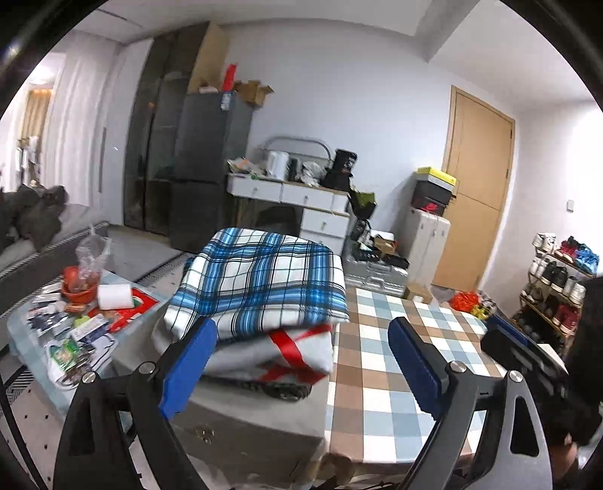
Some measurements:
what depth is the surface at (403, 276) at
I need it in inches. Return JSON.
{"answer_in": 59.0}
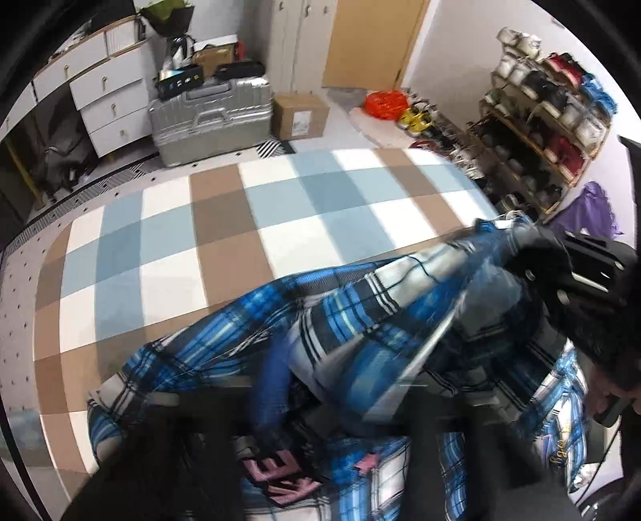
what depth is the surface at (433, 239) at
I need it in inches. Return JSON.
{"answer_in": 9.3}
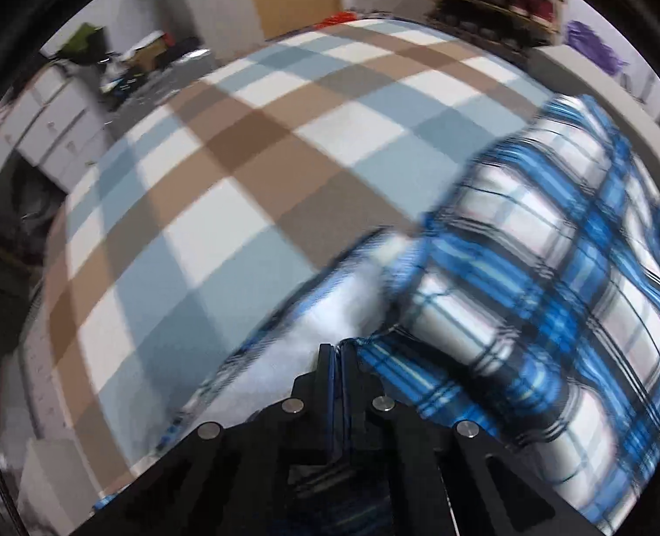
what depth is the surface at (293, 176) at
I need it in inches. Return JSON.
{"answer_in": 6.5}
